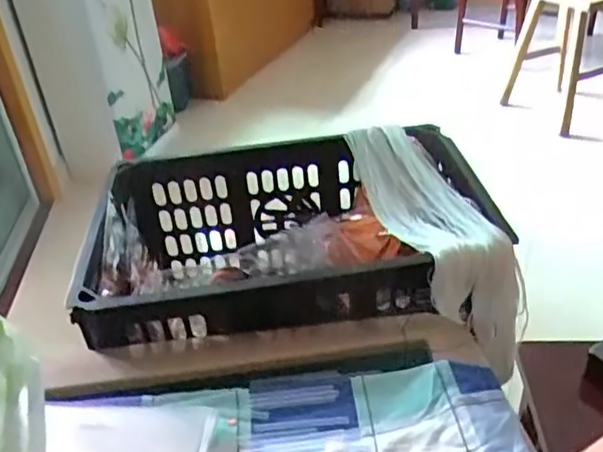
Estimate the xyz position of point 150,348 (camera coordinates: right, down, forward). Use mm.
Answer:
(-149, 121, 611)

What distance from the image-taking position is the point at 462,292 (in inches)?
24.82

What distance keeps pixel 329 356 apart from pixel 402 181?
1.005 ft

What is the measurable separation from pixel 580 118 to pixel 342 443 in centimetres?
256.4

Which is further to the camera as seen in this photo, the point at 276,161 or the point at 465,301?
the point at 276,161

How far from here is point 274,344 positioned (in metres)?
0.589

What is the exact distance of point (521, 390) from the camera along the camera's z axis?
3.282ft

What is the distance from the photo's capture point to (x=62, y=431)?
0.522 m

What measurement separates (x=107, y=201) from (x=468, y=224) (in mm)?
412

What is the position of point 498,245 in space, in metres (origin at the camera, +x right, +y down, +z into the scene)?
(0.191, 0.019, 0.592)

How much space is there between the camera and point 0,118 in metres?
2.523

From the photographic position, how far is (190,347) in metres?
0.609

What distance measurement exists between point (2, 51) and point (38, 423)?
8.265 feet

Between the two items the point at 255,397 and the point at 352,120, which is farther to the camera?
the point at 352,120

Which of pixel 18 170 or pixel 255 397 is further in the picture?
pixel 18 170

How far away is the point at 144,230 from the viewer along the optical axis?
0.878m

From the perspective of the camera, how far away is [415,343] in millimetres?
579

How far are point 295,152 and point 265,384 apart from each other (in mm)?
380

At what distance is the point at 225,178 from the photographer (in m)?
0.853

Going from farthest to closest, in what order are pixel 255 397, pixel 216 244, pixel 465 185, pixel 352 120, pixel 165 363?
pixel 352 120 → pixel 216 244 → pixel 465 185 → pixel 165 363 → pixel 255 397

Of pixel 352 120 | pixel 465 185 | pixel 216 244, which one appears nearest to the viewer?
pixel 465 185

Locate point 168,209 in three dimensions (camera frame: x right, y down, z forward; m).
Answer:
(-0.188, -0.023, 0.879)

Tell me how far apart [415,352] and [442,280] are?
3.40 inches
